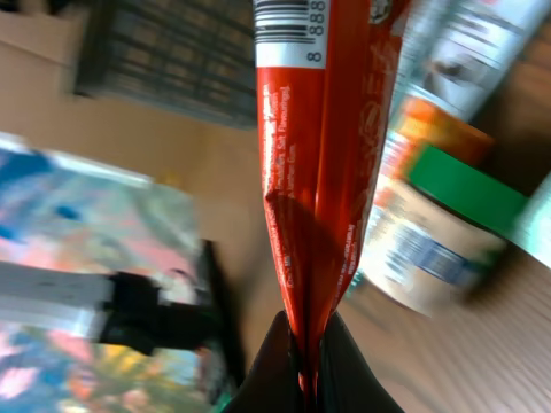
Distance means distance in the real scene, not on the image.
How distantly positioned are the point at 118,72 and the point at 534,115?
0.448 metres

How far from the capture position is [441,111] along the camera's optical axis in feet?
0.725

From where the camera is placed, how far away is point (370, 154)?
2.93 inches

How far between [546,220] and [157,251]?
1078 millimetres

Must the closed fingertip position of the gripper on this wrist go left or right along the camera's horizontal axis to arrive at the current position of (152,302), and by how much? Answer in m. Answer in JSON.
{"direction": "left", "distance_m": 0.163}

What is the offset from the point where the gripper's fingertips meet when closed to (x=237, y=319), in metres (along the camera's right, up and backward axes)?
(-0.058, -0.123, -0.427)

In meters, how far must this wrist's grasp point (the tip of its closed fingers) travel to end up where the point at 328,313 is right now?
0.021

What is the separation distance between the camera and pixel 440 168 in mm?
191

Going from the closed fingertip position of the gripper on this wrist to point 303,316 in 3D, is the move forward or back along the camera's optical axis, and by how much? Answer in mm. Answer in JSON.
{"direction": "back", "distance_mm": 18}

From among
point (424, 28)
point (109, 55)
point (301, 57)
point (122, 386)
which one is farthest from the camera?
point (122, 386)

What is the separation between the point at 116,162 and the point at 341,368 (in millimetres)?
1016

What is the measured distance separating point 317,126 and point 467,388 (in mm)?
208

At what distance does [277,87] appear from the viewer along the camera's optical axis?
0.072 m

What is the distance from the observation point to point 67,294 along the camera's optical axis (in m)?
0.443

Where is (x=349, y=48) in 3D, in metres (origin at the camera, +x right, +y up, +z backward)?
(0.014, 0.029, -0.068)

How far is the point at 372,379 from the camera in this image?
0.201 feet

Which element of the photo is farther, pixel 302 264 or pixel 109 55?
pixel 109 55

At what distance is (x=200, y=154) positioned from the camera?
3.356ft

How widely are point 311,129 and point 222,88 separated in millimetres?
477

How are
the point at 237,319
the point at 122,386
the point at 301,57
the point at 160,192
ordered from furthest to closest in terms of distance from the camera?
the point at 122,386 > the point at 160,192 > the point at 237,319 > the point at 301,57

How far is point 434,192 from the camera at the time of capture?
18.9 centimetres

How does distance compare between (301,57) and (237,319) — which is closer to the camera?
(301,57)

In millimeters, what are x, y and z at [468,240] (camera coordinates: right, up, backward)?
(98, -17, -182)

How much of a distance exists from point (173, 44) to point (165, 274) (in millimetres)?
839

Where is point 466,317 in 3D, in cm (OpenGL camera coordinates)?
(11.7, -6.8, -21.9)

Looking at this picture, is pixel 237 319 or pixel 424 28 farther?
pixel 237 319

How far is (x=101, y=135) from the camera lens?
37.25 inches
